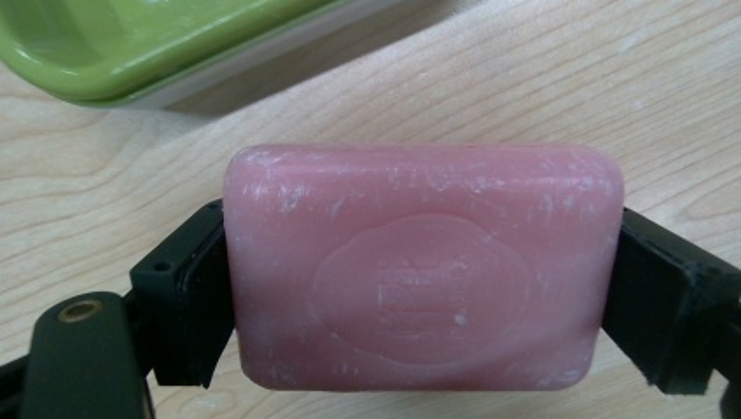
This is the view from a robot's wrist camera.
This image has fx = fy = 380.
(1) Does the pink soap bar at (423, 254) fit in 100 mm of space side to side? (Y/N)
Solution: Y
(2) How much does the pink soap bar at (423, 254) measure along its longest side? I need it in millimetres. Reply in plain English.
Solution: The estimated length of the pink soap bar at (423, 254) is 76 mm.
